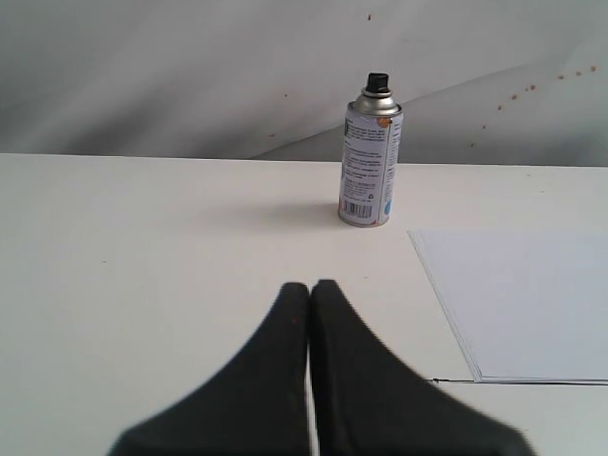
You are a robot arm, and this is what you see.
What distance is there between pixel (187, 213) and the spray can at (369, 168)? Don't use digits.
twenty-two centimetres

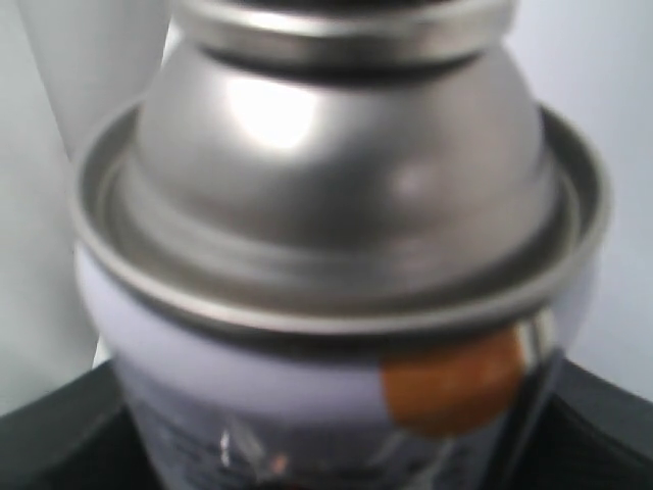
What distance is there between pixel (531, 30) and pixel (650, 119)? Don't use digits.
five centimetres

